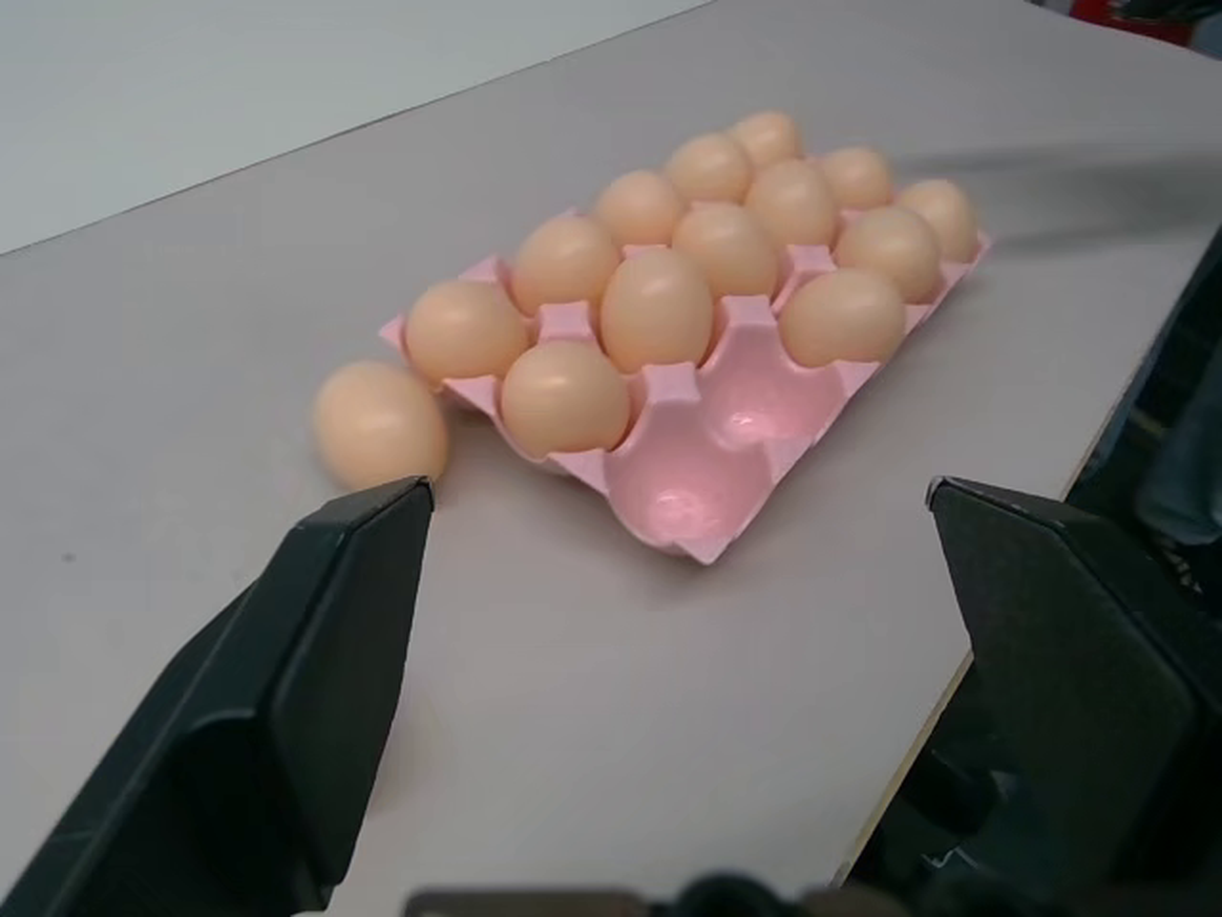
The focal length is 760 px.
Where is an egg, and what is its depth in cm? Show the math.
Pixel: (566, 402)
Opposite edges: (501, 405), (626, 388)
Apparent size = √((626 − 501)² + (405 − 388)²) = 126 px
Real size ≈ 3.8 cm
Distance from the camera = focal length × real size ÷ apparent size = 760 × 3.8 ÷ 126 = 22.9 cm
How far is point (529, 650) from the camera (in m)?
0.207
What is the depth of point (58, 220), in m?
0.319
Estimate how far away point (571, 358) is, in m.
0.224
